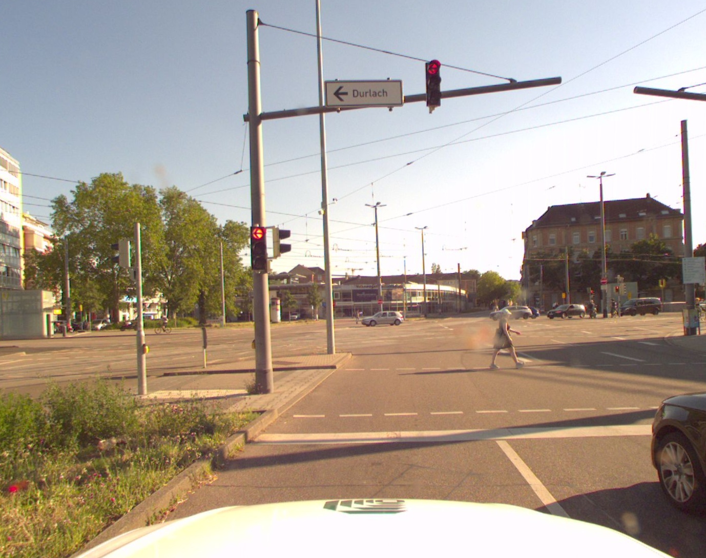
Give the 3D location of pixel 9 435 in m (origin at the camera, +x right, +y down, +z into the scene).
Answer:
(-3.70, 1.67, 5.30)

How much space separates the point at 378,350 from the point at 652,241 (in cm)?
7309

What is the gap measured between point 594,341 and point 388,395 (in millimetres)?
16393

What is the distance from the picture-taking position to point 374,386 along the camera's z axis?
1013cm

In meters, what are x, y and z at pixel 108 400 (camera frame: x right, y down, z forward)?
(-3.02, 1.48, 6.08)

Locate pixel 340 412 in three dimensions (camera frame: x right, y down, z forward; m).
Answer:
(-0.19, 2.01, 7.44)

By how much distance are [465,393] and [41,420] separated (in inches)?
259

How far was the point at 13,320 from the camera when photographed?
44514 millimetres

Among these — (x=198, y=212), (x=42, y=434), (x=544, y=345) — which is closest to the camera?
(x=42, y=434)

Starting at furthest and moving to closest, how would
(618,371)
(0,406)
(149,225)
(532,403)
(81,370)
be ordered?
(149,225)
(81,370)
(618,371)
(532,403)
(0,406)

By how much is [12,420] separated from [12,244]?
73213 millimetres

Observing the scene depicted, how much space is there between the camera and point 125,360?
1838 centimetres

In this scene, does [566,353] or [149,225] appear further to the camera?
[149,225]

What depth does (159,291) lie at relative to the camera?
66.4 m

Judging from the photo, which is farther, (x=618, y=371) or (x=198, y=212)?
(x=198, y=212)

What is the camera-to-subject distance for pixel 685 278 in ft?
78.5

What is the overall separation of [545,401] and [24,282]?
214 feet

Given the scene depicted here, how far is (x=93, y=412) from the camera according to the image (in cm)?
590

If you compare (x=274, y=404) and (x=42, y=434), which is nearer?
(x=42, y=434)

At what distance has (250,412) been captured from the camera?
6855 mm

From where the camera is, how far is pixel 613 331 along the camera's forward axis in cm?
2786

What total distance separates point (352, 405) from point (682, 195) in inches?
955

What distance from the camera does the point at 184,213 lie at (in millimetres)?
70779
